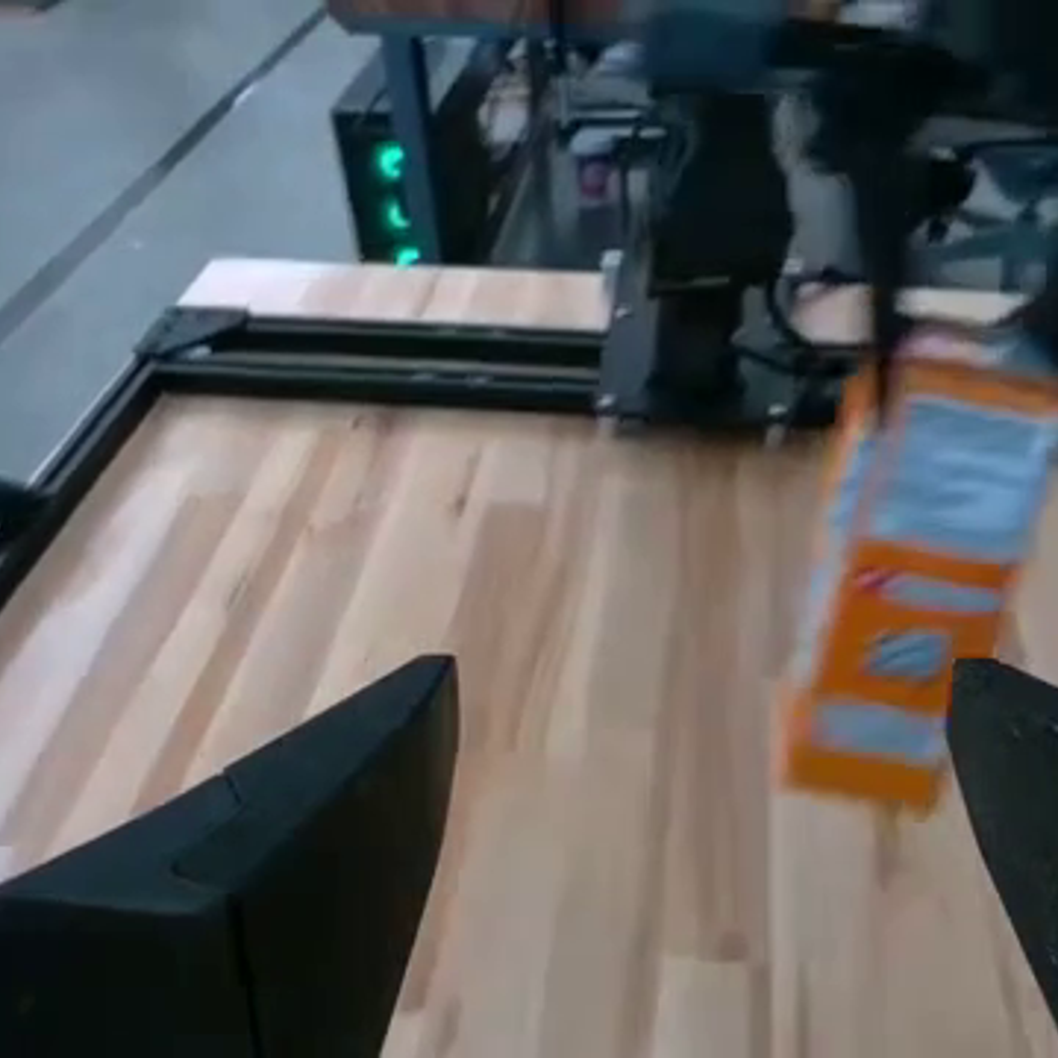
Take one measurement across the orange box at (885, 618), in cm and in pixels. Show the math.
Actual size ~ 12.1 cm
Edges: (827, 791), (977, 351)
Apparent size = sqrt((977 - 827)**2 + (791 - 351)**2) = 465 px
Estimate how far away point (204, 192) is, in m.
2.927
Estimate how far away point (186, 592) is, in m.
0.519
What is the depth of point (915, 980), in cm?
37.1
